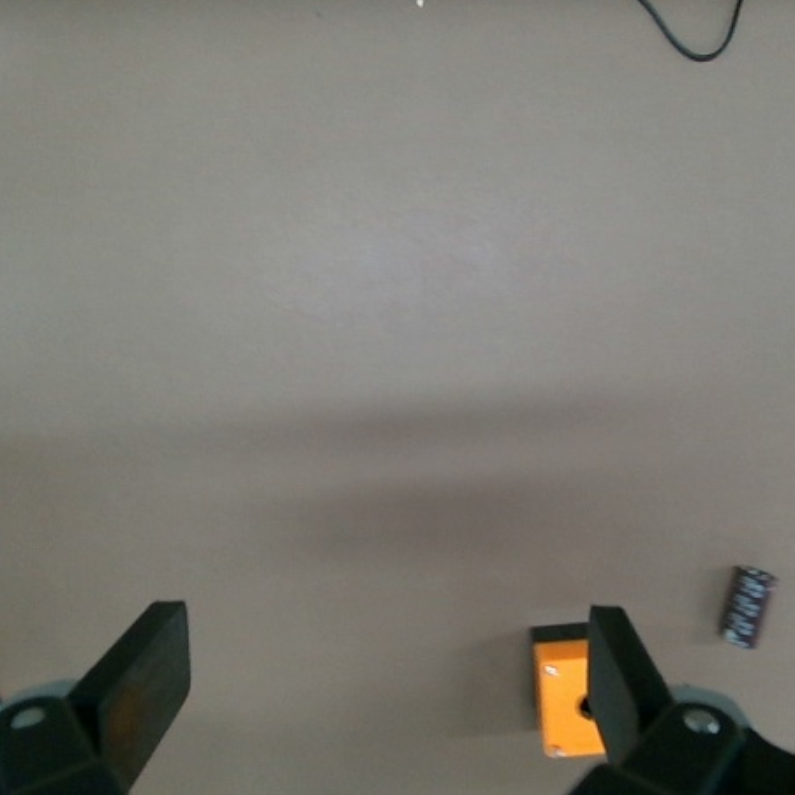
(1) Kindly provide the distance between the orange box at (563, 690) and the small black cylinder at (748, 605).
A. 3.9cm
B. 1.8cm
C. 17.3cm
D. 8.2cm
Solution: C.
(2) Please tell me the depth of the orange box at (563, 690) as seen from the camera.
A. 31.1cm
B. 88.0cm
C. 18.5cm
D. 52.3cm
Solution: D.
(3) How long is the small black cylinder at (748, 605) in reality?
A. 2.0cm
B. 12.3cm
C. 3.7cm
D. 6.7cm
Solution: D.
(4) The small black cylinder at (748, 605) — depth?
A. 56.2cm
B. 117.1cm
C. 26.9cm
Solution: A.
